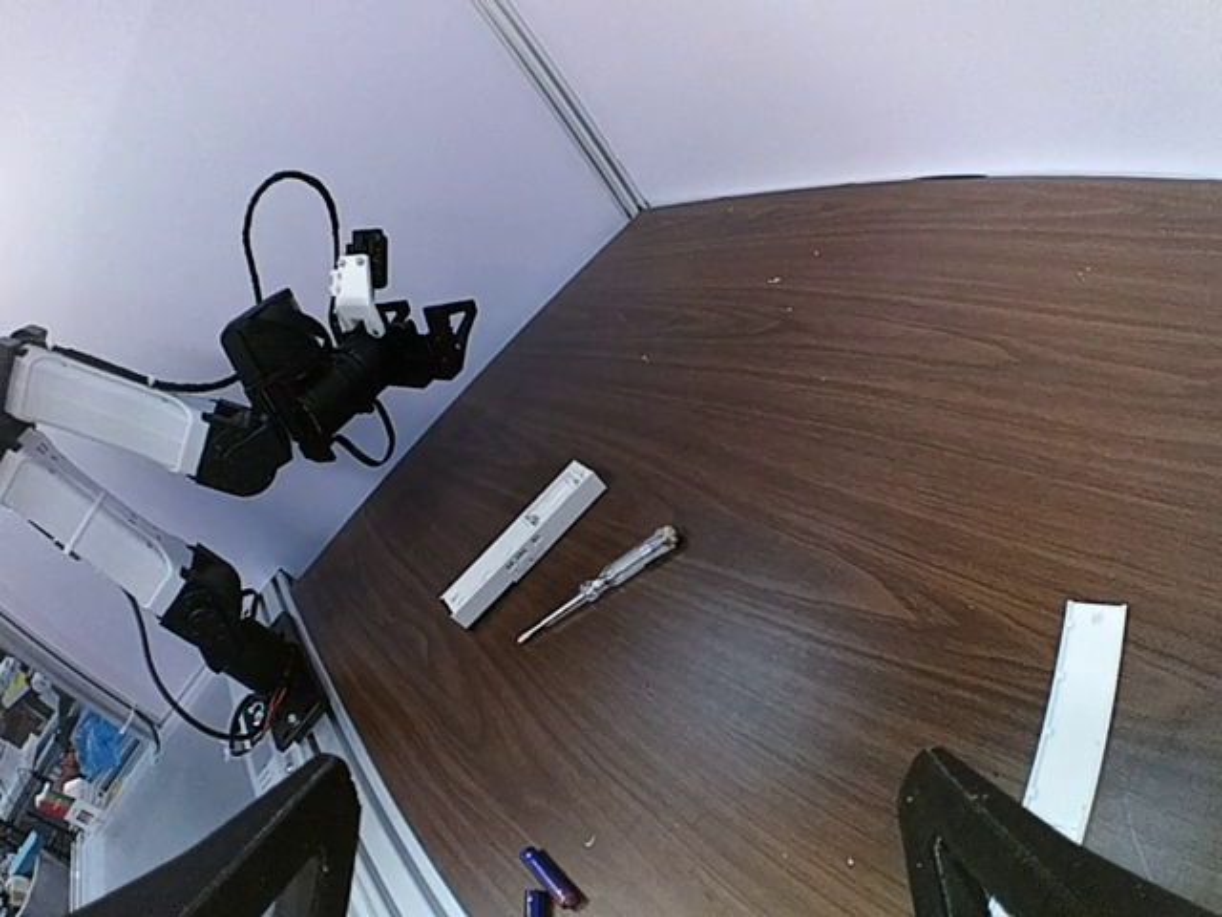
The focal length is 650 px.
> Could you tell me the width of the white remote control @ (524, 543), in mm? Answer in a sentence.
I'd estimate 38 millimetres.
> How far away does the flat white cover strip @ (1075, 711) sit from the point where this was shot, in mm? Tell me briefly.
Around 209 millimetres.
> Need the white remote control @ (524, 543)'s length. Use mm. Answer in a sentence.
It's 150 millimetres long.
